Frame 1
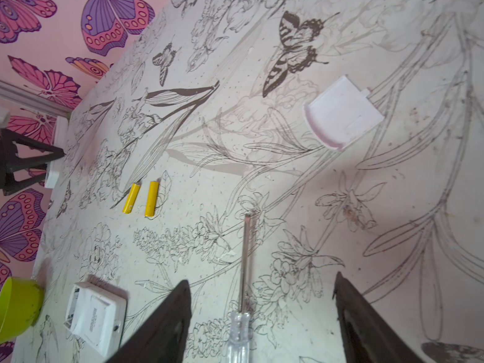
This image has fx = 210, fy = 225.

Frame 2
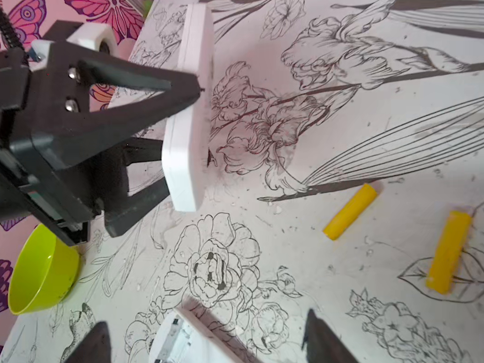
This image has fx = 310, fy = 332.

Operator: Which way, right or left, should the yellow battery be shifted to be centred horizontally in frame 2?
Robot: left
